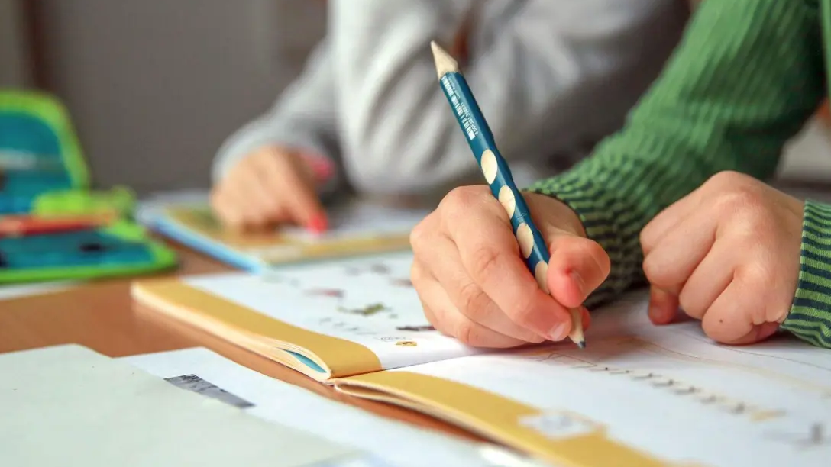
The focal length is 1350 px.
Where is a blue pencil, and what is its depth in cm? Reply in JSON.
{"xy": [496, 174], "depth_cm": 57.9}
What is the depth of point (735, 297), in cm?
55.6
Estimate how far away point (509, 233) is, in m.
0.562
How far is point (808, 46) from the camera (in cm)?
78.8
